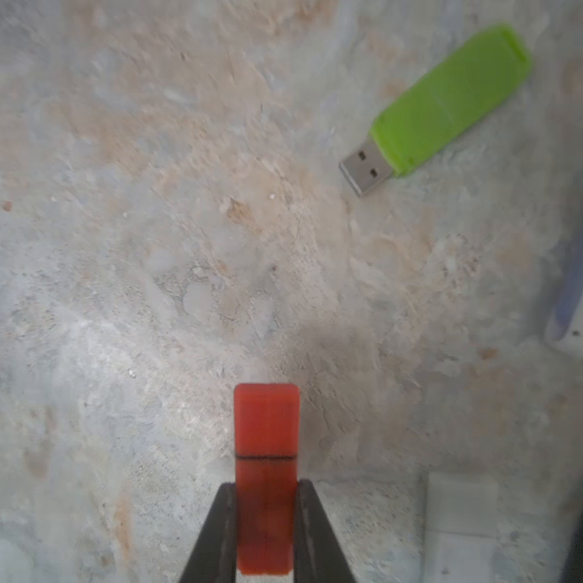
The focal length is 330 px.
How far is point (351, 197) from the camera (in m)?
0.109
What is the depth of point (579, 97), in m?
0.098
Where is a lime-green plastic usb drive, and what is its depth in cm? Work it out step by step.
Pixel: (451, 96)
Opposite edges: (414, 85), (455, 137)
Size in pixels = sqrt((455 - 414)^2 + (137 - 85)^2) = 66 px
Real size ≈ 1.9 cm
Distance = focal length * real size / size in pixels = 330 * 1.9 / 66 = 9.5 cm
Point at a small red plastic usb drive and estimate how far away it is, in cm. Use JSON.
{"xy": [266, 429], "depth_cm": 8.3}
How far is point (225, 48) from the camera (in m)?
0.110
